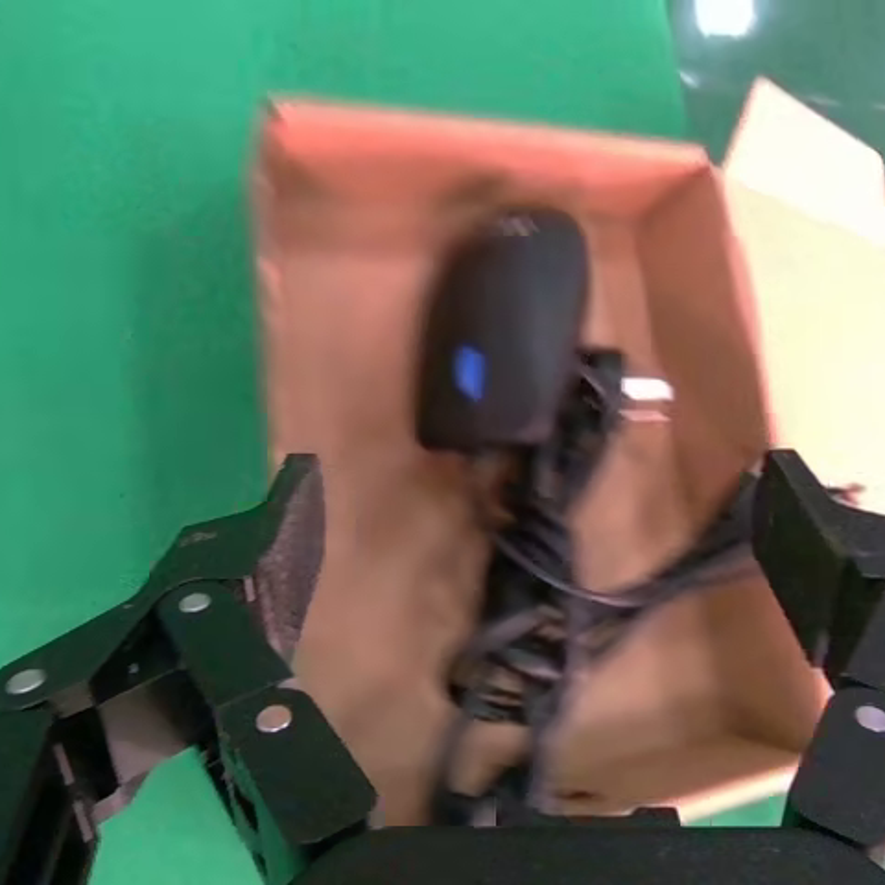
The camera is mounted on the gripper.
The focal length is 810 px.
[request] Quick check: the black mouse wider than 12 cm?
[reply] No.
[request] wondering how long the black mouse is
Answer in centimetres. Roughly is fine.
[reply] About 8 cm.
